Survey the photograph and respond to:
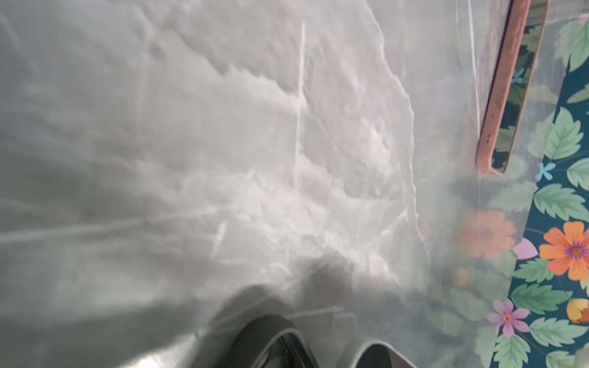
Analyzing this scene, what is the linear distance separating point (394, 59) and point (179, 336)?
14.5 centimetres

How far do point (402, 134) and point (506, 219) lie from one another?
36.1 centimetres

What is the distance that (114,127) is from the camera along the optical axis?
6.6 centimetres

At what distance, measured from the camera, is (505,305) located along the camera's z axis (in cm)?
67.5

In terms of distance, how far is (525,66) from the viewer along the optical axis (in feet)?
1.12

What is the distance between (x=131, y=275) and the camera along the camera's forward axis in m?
0.07

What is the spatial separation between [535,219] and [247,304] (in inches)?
27.73

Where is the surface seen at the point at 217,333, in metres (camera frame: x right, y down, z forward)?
(-0.024, 0.043, 0.097)

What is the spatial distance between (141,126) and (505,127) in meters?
0.34

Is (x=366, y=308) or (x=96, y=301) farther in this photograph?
(x=366, y=308)

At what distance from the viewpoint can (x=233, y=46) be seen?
93 millimetres

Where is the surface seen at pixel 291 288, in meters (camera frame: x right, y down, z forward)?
(-0.002, 0.039, 0.130)

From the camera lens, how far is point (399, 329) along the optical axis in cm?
23.8

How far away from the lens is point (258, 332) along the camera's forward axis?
4.26 inches

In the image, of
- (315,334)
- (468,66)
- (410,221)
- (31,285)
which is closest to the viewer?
(31,285)

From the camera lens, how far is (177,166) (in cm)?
8.0

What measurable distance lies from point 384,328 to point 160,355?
6.52 inches

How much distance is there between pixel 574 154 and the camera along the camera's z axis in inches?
25.84

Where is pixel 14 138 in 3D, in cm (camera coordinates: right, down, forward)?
(-4.9, -0.8, 5.2)

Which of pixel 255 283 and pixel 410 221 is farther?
pixel 410 221

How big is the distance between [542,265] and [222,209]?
722mm

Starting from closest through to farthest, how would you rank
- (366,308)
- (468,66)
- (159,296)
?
(159,296), (366,308), (468,66)

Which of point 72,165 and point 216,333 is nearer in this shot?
point 72,165
